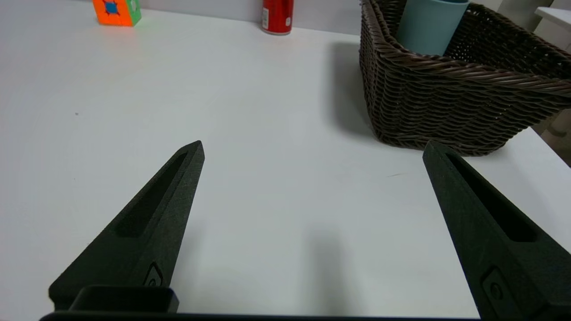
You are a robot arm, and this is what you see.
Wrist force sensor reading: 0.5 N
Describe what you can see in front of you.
I see a white tabletop with a dark brown woven basket on the right, holding a blue-green object. Towards the back there is a red cylindrical object and, at the left, a small orange, blue and green block-like object. My two dark gripper fingers are in the foreground.
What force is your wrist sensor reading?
0.5 N
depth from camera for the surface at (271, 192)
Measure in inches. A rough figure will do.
Approximately 10 inches.
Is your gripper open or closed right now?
My gripper is open.
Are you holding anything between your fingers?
No, there is nothing between my fingers.
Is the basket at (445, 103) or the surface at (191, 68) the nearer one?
It looks like the basket at (445, 103) is nearer.
